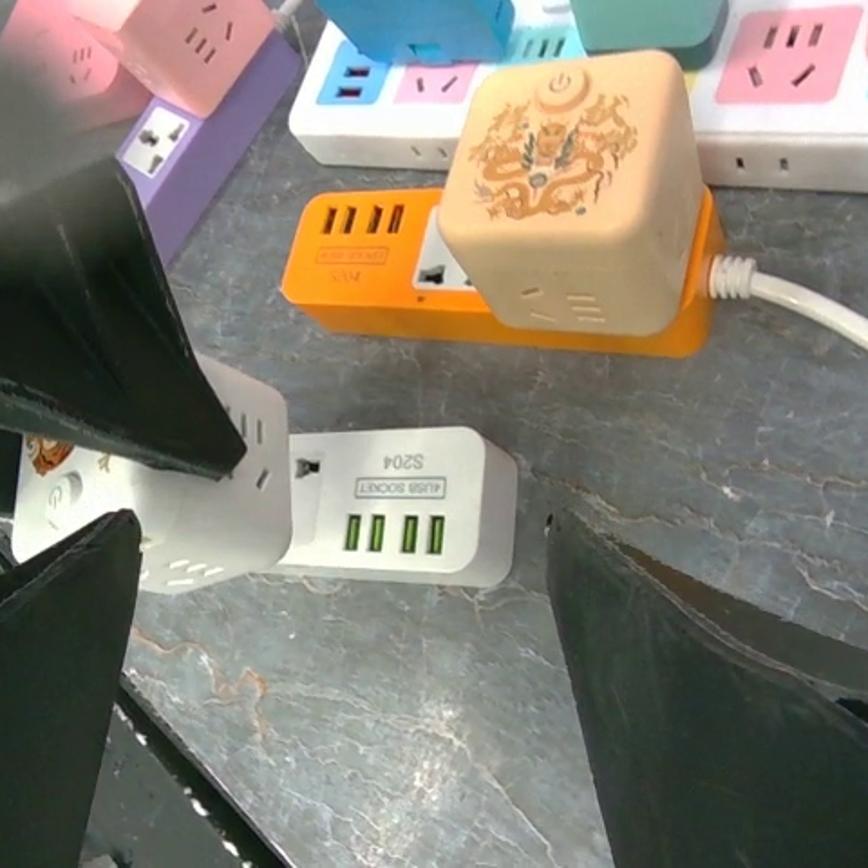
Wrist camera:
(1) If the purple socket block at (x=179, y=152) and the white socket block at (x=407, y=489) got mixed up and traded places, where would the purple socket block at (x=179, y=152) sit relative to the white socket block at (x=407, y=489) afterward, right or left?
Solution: right
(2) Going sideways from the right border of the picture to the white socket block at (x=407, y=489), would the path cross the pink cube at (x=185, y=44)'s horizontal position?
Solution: no
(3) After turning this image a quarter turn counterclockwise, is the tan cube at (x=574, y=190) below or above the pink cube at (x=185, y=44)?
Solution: above
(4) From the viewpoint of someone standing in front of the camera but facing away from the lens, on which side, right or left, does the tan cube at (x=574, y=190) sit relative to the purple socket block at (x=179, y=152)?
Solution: right
